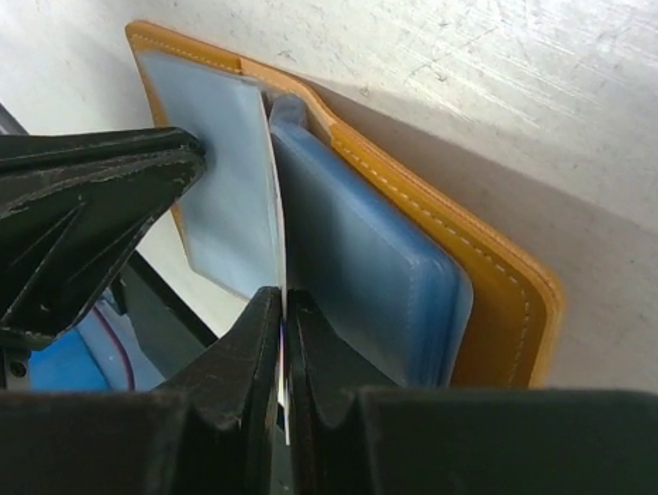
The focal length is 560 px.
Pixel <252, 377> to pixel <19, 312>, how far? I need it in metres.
0.122
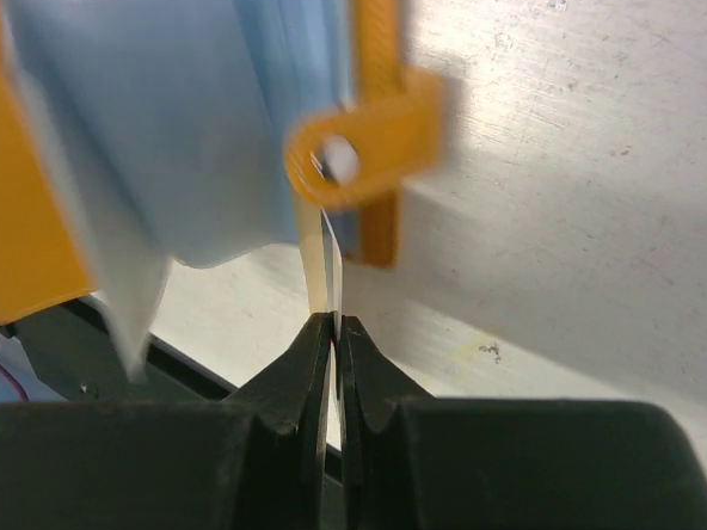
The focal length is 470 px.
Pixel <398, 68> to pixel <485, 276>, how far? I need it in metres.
0.065
